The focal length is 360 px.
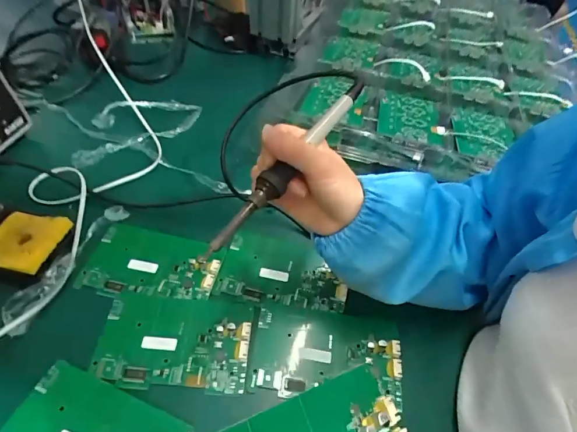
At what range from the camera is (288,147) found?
267 mm

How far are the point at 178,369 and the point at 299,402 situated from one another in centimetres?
17.0

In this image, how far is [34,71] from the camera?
61.0cm

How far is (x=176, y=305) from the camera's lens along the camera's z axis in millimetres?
349

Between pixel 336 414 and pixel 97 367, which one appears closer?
pixel 336 414

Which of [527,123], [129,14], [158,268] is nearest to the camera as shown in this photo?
[158,268]

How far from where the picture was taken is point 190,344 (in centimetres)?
32.5

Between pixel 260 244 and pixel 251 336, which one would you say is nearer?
pixel 251 336

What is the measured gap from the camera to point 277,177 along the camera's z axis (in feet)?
0.880

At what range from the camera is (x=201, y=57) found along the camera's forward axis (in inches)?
28.89

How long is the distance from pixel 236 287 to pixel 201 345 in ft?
0.218

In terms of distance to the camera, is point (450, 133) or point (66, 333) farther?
point (450, 133)

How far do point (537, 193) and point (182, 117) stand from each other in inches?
18.52

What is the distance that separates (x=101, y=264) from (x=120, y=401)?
0.460 feet

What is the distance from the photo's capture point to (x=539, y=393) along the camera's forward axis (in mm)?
213

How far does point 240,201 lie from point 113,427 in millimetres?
241

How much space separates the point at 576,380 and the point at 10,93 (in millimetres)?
618

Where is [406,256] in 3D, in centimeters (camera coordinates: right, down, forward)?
(9.8, 3.4, 30.3)

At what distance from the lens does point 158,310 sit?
344mm

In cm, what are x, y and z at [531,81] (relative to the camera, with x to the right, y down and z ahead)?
(41.5, -23.1, 62.1)

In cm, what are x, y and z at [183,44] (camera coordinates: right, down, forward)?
(-20.8, -34.1, 72.2)

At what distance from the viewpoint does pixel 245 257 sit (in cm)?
39.2

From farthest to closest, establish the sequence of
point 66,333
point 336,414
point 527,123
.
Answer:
point 527,123 > point 66,333 > point 336,414
